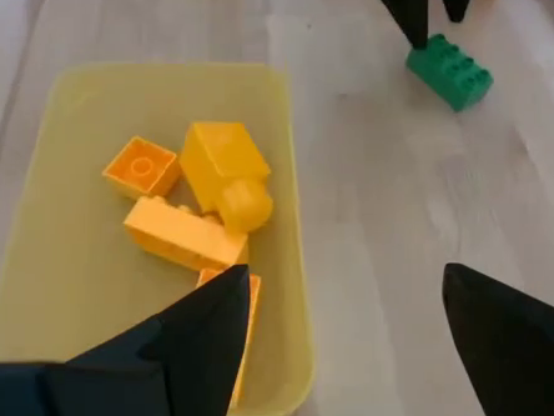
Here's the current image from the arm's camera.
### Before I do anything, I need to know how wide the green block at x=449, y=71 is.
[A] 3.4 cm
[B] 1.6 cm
A

